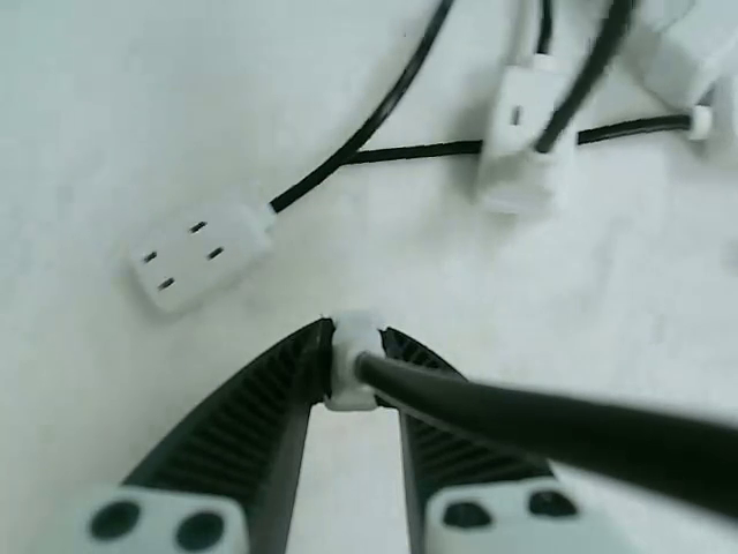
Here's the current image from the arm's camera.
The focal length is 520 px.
What's the depth to the surface at x=21, y=440? Answer in a sentence.
Answer: From the viewpoint of this photo, the surface at x=21, y=440 is 8.6 inches away.
If I'm looking through this camera, how far away is the white outlet socket block at x=198, y=263? Answer in a sentence.
Answer: The white outlet socket block at x=198, y=263 has a depth from the camera of 8.4 inches.
Tell me how far into the scene the surface at x=338, y=181 sits, measured from the camera. Answer in a sentence.
Answer: From the lens, the surface at x=338, y=181 is about 8.4 inches away.
Let me know the depth of the surface at x=566, y=25. Answer in a sentence.
Answer: The surface at x=566, y=25 has a depth from the camera of 8.2 inches.
How far would I have to move to get from the white outlet socket block at x=198, y=263 to the surface at x=95, y=397 in a straight line? Answer in a sentence.
Answer: The distance of the white outlet socket block at x=198, y=263 from the surface at x=95, y=397 is about 2.8 inches.
How far is the surface at x=70, y=178 from me, looking through this camera? Answer in a sentence.
Answer: Along the camera's viewing axis, the surface at x=70, y=178 is 9.3 inches out.
